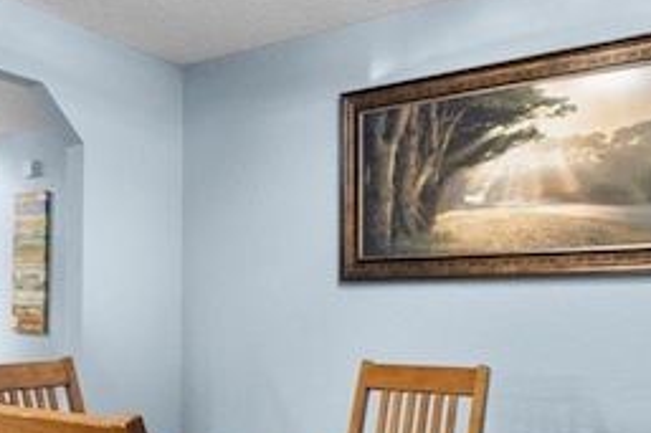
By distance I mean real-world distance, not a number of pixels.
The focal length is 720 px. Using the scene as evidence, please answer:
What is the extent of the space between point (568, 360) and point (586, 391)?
0.12 meters

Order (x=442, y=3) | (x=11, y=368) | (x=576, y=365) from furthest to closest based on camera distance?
(x=442, y=3), (x=576, y=365), (x=11, y=368)

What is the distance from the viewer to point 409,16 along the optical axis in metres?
3.04

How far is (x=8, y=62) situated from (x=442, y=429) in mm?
2169

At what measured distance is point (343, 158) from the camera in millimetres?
3103

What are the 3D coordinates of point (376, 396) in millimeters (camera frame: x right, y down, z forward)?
(209, 750, 2906)

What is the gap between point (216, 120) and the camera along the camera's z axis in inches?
140

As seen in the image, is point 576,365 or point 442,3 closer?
point 576,365

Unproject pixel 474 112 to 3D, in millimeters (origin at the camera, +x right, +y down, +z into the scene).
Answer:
(557, -369, 2804)

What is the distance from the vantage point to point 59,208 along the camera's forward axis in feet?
14.5

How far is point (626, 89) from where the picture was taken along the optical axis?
2.51m

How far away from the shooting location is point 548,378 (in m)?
2.53

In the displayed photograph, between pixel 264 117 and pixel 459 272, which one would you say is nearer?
pixel 459 272

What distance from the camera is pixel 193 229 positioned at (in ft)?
11.7

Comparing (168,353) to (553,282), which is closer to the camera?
(553,282)

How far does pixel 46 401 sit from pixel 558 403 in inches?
67.2

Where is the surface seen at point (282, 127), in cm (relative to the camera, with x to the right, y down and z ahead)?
(-20, -38, 333)

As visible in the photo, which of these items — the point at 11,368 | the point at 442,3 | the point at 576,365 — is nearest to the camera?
the point at 11,368

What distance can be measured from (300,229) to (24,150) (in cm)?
249

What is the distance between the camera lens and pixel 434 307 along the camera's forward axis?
9.23 feet

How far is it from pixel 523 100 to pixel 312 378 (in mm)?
1403

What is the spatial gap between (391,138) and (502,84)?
0.48m

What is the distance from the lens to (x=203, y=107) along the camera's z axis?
142 inches
